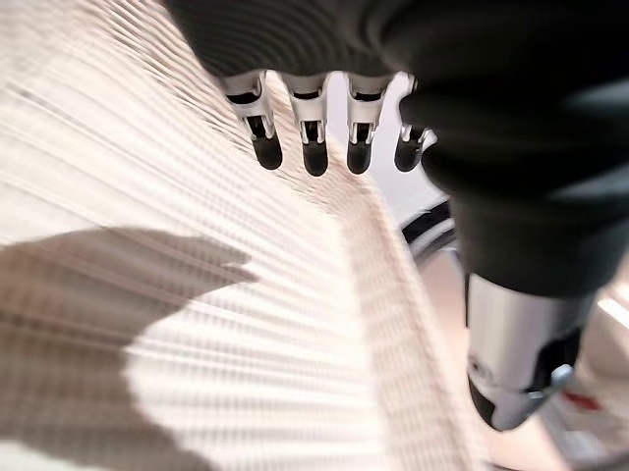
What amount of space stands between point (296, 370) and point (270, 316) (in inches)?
1.55

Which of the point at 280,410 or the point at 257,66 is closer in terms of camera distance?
the point at 257,66

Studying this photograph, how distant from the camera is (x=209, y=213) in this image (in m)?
0.212

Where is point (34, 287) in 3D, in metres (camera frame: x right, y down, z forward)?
(-0.115, 0.014, 0.123)

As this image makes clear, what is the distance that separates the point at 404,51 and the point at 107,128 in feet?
0.636

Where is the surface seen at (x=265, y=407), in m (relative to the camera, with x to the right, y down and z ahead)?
(-0.031, 0.087, 0.174)

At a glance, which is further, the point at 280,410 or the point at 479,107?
the point at 280,410

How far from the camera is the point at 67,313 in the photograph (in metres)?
0.128

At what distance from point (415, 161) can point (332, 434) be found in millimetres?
175

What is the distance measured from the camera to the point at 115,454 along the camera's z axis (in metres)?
0.118

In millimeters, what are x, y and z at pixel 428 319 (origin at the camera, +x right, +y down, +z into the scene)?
(99, 61, 283)

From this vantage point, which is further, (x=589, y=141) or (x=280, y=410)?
(x=280, y=410)

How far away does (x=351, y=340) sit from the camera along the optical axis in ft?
0.843

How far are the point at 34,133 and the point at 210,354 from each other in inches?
5.45

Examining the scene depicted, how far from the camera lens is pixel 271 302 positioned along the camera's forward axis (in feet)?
0.708

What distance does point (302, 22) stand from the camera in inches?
2.37

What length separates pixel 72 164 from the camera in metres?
0.156

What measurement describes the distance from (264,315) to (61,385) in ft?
0.355

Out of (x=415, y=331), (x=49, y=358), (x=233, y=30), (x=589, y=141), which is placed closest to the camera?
(x=589, y=141)

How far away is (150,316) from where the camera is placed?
151 mm

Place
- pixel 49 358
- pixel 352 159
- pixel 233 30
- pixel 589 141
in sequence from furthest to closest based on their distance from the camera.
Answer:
pixel 352 159 → pixel 49 358 → pixel 233 30 → pixel 589 141

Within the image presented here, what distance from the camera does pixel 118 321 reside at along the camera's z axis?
0.140 m
